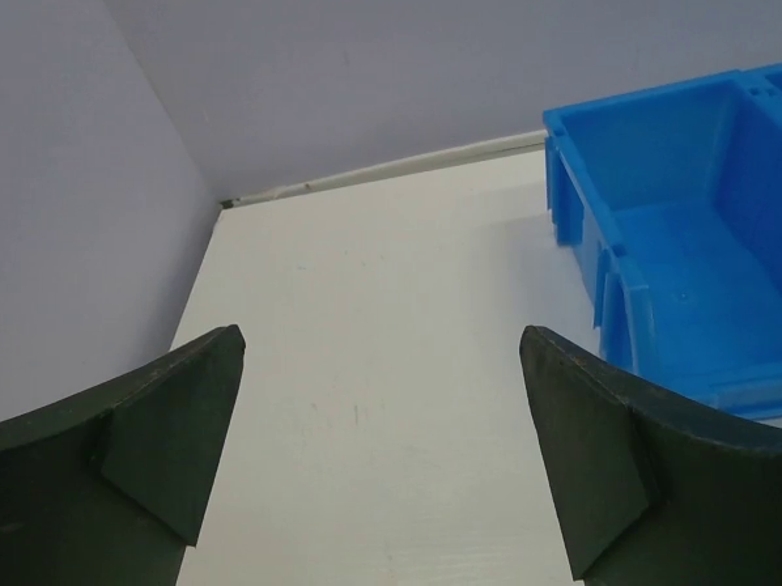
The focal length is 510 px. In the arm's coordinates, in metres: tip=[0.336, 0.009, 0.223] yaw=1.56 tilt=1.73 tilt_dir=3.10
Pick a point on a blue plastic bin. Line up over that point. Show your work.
Blue plastic bin: pixel (680, 183)
Where the gripper would land: (473, 579)
Gap right in the image ≈ 0.219 m
Gap up in the image ≈ 0.289 m
Image right, in the arm's axes = (cos(yaw), sin(yaw)) = (cos(1.56), sin(1.56)) = (0.011, 1.000)
Image up, in the arm's axes = (-sin(yaw), cos(yaw)) = (-1.000, 0.011)
Move = gap right × image right + gap up × image up = 0.219 × (0.011, 1.000) + 0.289 × (-1.000, 0.011) = (-0.287, 0.222) m
Goal = tip + move = (0.336, 0.009) + (-0.287, 0.222) = (0.049, 0.231) m
Length of the move = √((-0.287)² + 0.222²) = 0.363 m
Lined up already (within 0.02 m)? 0.363 ≥ 0.02, so no
